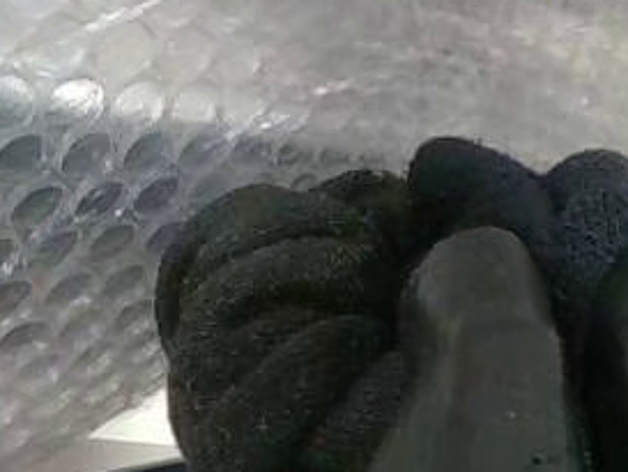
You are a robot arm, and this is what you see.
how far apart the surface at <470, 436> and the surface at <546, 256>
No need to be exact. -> about 4 cm
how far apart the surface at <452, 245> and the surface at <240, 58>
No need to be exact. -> about 7 cm
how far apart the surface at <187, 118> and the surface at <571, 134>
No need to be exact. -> about 9 cm
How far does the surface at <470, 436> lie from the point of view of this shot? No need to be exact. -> about 6 cm
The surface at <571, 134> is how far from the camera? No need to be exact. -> about 20 cm
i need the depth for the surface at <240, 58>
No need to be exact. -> about 15 cm
